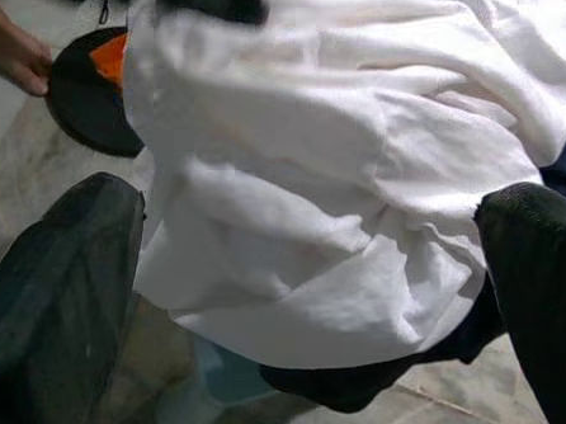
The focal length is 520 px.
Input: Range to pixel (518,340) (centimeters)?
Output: 8.9 centimeters.
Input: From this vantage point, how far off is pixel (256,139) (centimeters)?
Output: 23.7 centimeters.
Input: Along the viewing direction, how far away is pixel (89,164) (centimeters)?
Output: 93.0 centimeters.
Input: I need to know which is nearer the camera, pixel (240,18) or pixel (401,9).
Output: Pixel (240,18).
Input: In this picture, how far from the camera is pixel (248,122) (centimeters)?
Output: 23.4 centimeters.
